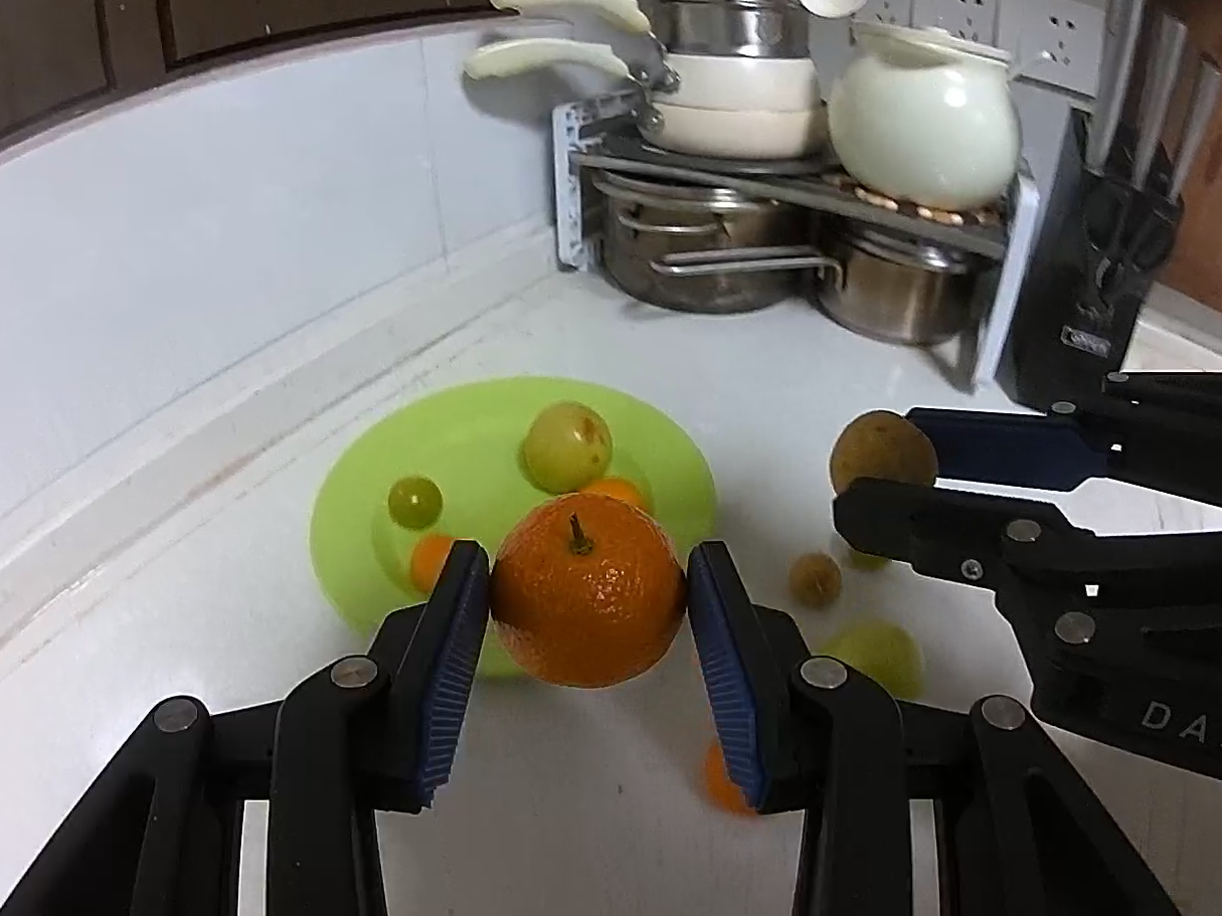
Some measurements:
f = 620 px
To slide the big orange at column 585, row 594 toward the wall socket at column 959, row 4, which way should I push it, left or right, from the camera's view?
[a] right
[b] left
[a] right
Measuring how far the black knife block at column 1105, row 240 is from the big orange at column 585, row 594, with the tape's end hooked on the big orange at column 585, row 594, which way does the tape run across the photo: left or right?
[a] left
[b] right
[b] right
